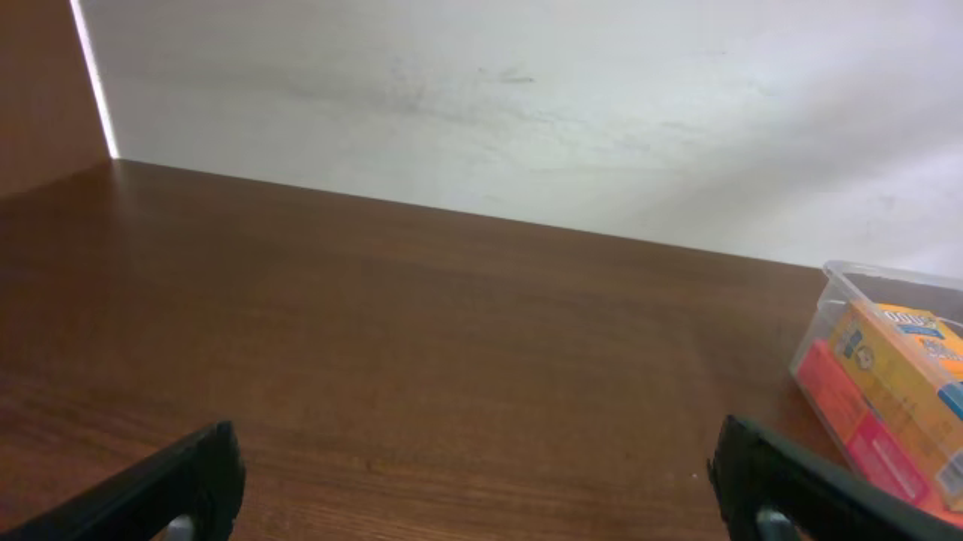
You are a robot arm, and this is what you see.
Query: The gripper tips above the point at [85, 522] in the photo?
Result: yes
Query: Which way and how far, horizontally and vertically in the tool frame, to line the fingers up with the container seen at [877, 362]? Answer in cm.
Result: right: 26.5; down: 12.5
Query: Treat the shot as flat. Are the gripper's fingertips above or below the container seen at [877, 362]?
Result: below
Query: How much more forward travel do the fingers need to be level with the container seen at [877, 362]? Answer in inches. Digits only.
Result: 7.6
